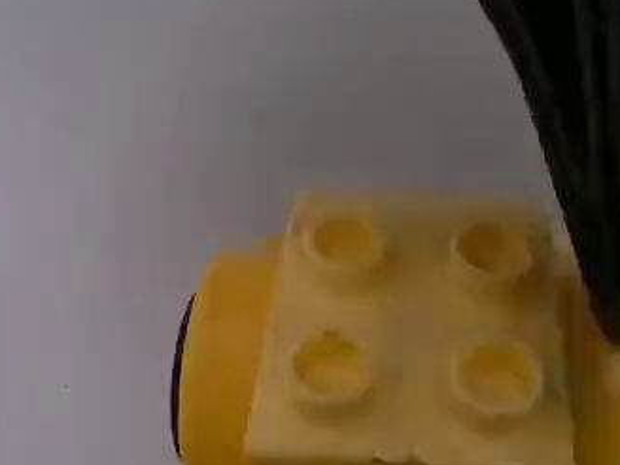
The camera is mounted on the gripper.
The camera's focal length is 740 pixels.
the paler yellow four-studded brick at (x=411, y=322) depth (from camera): 8 cm
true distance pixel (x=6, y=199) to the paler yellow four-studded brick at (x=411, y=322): 10 cm
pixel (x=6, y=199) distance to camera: 15 cm
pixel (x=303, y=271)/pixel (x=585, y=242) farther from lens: pixel (x=303, y=271)
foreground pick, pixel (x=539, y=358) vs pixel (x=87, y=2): pixel (x=539, y=358)
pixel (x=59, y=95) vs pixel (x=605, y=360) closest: pixel (x=605, y=360)
